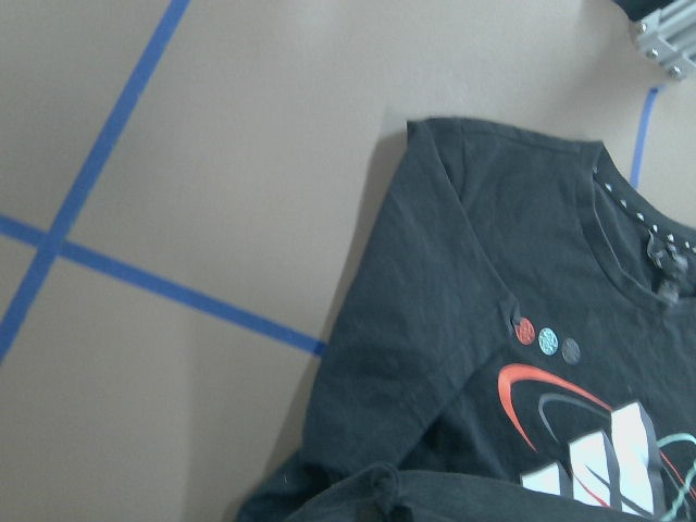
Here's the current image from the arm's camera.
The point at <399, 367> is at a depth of 0.34 meters.
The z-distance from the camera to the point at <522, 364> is 0.38 meters.
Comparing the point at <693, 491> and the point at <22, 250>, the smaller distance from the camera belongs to the point at <22, 250>.
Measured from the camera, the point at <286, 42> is 0.35 meters away.
